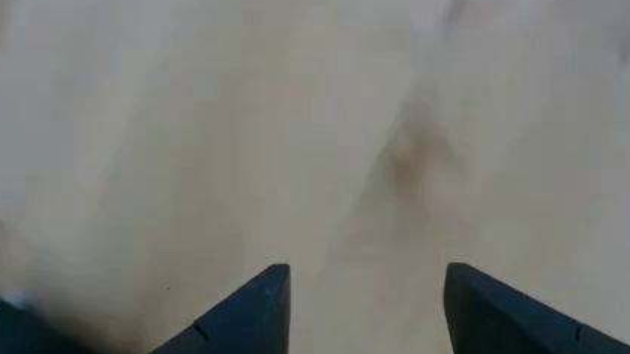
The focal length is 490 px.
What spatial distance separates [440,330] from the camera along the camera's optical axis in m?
0.269

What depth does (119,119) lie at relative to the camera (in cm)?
28.3

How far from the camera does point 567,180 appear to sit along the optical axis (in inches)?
10.30

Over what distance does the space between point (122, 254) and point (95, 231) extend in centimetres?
2.1

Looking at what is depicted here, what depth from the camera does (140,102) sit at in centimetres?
28.1

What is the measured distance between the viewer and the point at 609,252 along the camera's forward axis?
10.25 inches

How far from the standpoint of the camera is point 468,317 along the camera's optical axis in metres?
0.089

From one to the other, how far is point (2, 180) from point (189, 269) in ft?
0.411

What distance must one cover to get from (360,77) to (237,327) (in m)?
0.214

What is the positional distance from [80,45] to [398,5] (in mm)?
182

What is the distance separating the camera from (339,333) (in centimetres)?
27.4

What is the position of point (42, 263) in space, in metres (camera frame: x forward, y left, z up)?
(0.288, 0.163, -0.052)

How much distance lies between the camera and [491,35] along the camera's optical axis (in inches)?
10.38

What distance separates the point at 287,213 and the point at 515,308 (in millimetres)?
202

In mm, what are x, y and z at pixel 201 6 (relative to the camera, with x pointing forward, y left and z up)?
(277, 64, 95)

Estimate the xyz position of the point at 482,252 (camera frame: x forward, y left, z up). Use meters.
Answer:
(0.266, -0.093, -0.042)

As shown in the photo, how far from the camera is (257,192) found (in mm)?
277

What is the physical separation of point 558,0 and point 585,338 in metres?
0.242
